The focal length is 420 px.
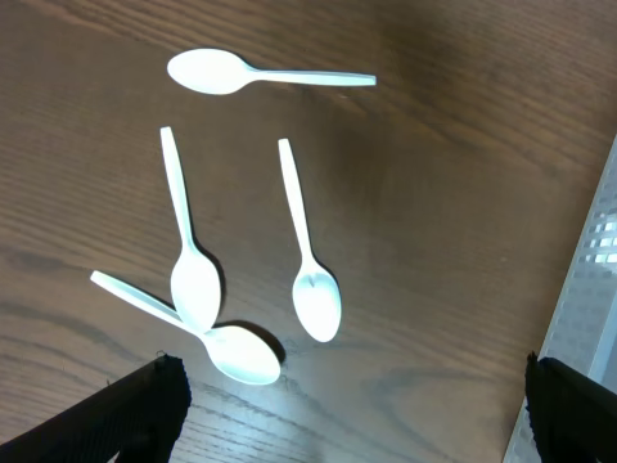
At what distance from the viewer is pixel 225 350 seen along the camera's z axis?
336 mm

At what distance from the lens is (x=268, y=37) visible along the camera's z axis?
362 millimetres

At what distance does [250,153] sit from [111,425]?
29.5 centimetres

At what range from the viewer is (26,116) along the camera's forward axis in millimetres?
362

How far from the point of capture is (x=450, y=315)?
339mm

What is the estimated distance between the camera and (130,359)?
0.345 m

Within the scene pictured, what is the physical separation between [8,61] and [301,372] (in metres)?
0.348

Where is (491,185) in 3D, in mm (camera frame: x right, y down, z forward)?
(159, -40, 346)

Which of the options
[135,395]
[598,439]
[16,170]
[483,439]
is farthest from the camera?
[16,170]

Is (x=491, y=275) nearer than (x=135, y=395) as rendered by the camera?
No

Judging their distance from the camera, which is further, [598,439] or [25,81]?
[25,81]

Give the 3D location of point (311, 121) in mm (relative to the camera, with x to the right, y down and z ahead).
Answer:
(4, -93, 355)

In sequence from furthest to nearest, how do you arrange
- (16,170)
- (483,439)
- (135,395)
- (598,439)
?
(16,170) > (483,439) > (135,395) > (598,439)

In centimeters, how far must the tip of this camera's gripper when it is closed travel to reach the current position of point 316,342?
25.2

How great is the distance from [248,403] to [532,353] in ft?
0.784

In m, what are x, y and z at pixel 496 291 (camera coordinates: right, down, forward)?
(0.160, 0.051, 0.339)

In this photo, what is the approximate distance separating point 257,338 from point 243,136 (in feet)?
0.542

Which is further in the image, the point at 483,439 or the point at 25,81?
the point at 25,81

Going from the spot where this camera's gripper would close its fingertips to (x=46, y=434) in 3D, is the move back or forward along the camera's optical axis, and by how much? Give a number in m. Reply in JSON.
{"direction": "back", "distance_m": 0.028}

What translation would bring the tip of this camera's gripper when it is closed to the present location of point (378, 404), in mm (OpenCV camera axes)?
(48, 107, 241)

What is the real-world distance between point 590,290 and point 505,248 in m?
0.072

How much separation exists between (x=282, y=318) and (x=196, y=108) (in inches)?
7.38

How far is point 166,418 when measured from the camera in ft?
0.315

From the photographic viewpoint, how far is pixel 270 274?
34.6 centimetres

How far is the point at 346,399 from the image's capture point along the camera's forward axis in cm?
33.7

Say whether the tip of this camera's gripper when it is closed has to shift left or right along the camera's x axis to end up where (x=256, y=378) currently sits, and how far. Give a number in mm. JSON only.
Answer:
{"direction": "left", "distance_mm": 50}

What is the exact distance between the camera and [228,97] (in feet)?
1.177
